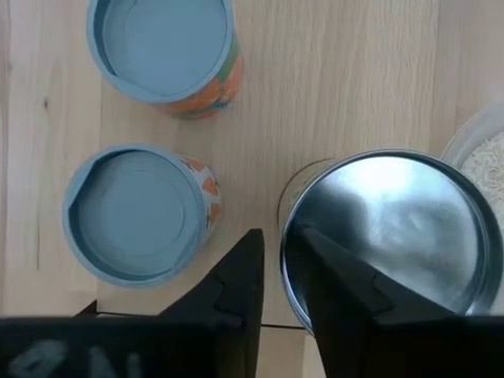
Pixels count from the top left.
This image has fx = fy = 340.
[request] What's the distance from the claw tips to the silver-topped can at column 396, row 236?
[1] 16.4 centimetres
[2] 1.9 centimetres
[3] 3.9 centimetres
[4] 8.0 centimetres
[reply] [3]
